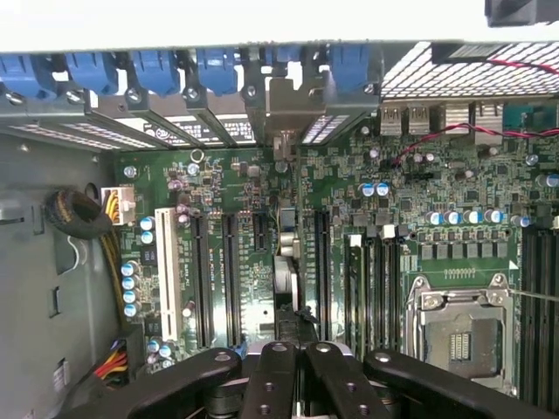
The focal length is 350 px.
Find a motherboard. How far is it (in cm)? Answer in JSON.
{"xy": [404, 250], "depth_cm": 23.3}
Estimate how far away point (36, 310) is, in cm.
16.0
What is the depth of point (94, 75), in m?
0.106
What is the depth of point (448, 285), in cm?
23.6
